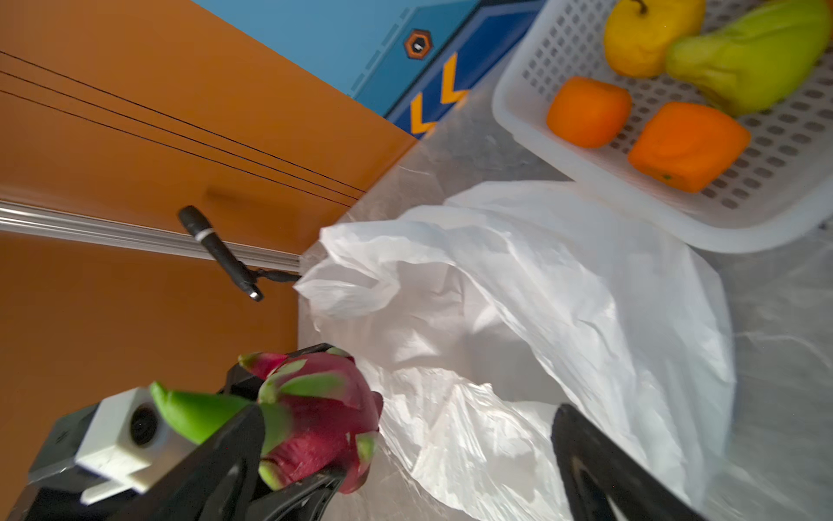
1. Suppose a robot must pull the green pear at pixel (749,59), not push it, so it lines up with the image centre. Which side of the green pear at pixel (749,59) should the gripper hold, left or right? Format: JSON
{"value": "left"}
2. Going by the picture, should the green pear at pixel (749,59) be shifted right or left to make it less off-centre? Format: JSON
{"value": "left"}
